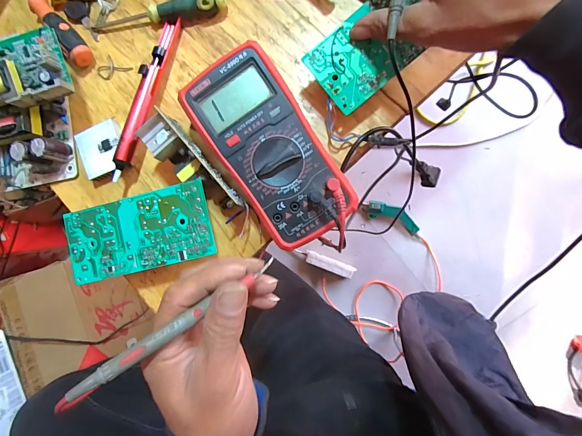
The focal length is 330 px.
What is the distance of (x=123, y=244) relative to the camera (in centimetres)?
30.8

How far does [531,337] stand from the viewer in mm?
875

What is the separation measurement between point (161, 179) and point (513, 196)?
842mm

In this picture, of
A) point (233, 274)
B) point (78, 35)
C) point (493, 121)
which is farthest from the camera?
point (493, 121)

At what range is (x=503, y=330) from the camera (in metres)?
0.903

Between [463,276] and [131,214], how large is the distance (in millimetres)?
797

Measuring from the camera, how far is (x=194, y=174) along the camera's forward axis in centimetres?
31.3

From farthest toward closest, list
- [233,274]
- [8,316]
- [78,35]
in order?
[8,316], [78,35], [233,274]

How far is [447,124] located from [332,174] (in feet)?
2.289

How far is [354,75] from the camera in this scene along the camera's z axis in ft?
0.994

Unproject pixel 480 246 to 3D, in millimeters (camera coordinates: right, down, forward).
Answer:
(450, 66, 864)

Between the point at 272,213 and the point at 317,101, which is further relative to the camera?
the point at 317,101

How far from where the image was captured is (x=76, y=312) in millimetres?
624

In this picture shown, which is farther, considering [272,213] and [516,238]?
[516,238]

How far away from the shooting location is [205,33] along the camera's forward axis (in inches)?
13.48

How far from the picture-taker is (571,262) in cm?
83.8

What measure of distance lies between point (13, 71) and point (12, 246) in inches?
23.55

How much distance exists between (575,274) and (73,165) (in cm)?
102.9

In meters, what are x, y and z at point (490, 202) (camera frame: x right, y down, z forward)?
(0.476, -0.040, 0.866)

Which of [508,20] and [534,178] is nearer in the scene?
[508,20]

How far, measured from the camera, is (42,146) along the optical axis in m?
0.312

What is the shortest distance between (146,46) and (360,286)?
28.68 inches

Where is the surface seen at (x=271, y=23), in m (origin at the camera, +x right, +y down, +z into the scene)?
(-0.023, -0.204, 0.337)
